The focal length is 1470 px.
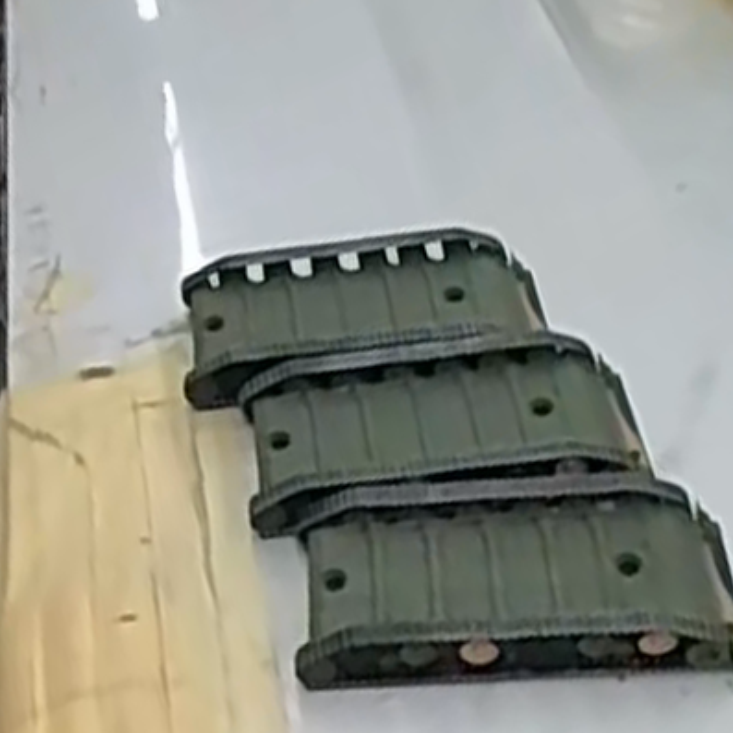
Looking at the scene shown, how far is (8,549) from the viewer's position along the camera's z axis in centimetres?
36.0

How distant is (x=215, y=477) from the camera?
0.372m

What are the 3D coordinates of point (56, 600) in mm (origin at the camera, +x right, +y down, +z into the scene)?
(-72, 54, 340)

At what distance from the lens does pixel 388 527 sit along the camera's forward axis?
0.344m

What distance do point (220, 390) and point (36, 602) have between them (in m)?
0.074

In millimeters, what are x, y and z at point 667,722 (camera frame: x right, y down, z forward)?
(63, 75, 320)

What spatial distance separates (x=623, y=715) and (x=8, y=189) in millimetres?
255

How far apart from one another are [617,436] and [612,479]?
21mm

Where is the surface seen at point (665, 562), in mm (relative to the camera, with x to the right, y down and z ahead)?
(67, 43, 335)

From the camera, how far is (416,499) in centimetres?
34.6

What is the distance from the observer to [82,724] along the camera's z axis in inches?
12.46

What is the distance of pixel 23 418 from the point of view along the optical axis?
388 mm

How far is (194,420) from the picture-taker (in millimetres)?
385

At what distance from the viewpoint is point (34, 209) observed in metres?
0.453

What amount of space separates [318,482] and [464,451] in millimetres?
36

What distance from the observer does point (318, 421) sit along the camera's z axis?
1.208 ft
